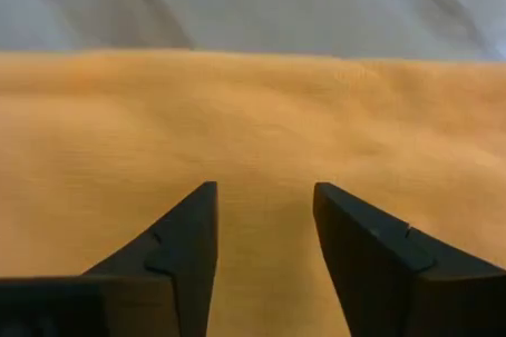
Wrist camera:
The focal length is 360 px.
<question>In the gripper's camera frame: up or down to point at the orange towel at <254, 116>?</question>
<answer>up</answer>
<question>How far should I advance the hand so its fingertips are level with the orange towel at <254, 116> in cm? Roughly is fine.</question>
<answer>3</answer>
